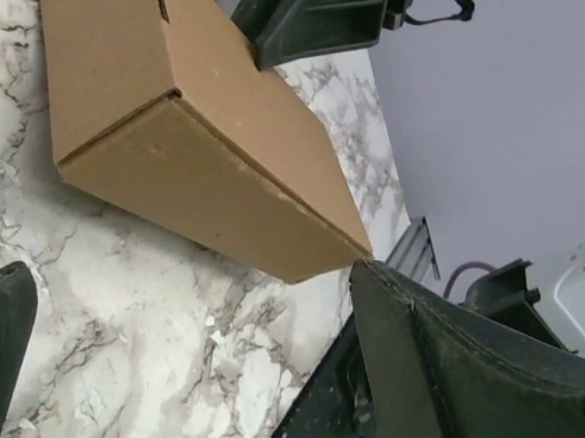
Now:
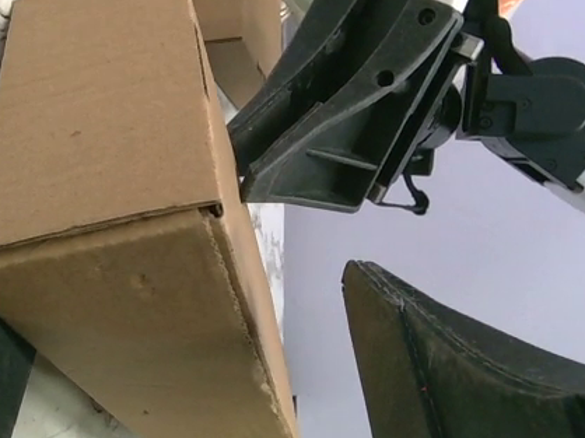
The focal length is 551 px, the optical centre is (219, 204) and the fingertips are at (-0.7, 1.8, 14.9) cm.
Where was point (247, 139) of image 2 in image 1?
[253, 16]
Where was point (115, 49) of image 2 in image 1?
[104, 3]
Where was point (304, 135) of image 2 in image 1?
out of view
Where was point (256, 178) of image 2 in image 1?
[263, 48]
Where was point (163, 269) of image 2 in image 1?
[164, 138]
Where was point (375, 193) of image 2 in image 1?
[391, 21]
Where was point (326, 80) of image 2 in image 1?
out of view
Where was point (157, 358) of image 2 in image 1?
[199, 198]
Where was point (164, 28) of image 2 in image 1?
out of view
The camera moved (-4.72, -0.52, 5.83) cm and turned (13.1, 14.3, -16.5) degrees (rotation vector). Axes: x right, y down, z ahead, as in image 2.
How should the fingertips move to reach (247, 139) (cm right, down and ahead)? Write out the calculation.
Same point in image 1: (253, 16)
Lens distortion: small
With the camera's turn undone = (253, 16) rotated by (-13.1, -14.3, 16.5) degrees = (150, 144)
Shift in x = 150 − 247 = -97 px
Pixels from centre = 150 − 219 = -69 px
Depth = (focal length × move right − pixels from centre × move ahead) / shift = (551 × (-4.72) − (-69) × 5.83) / (-97) = (-2600.72 − (-402.27)) / (-97) = -2198.45 / (-97) = 22.7 cm
Right of the camera = (x − centre x) × depth / focal length = (247 − 219) × 22.7 / 551 = 1.2 cm
Down from the camera = (y − centre y) × depth / focal length = (139 − 204) × 22.7 / 551 = -2.7 cm
From the fingertips = (right, down, depth) − fingertips = (1.2, -2.7, 22.7) − (-0.7, 1.8, 14.9) = (1.9, -4.5, 7.8) cm
Between the fingers? no
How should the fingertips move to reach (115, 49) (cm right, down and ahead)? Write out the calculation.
Same point in image 1: (104, 3)
Lens distortion: small
With the camera's turn undone = (104, 3) rotated by (-13.1, -14.3, 16.5) degrees = (10, 83)
Shift in x = 10 − 115 = -105 px
Pixels from centre = 10 − 219 = -209 px
Depth = (focal length × move right − pixels from centre × move ahead) / shift = (551 × (-4.72) − (-209) × 5.83) / (-105) = (-2600.72 − (-1218.47)) / (-105) = -1382.25 / (-105) = 13.2 cm
Right of the camera = (x − centre x) × depth / focal length = (115 − 219) × 13.2 / 551 = -2.5 cm
Down from the camera = (y − centre y) × depth / focal length = (49 − 204) × 13.2 / 551 = -3.7 cm
From the fingertips = (right, down, depth) − fingertips = (-2.5, -3.7, 13.2) − (-0.7, 1.8, 14.9) = (-1.8, -5.5, -1.7) cm
Between the fingers? no
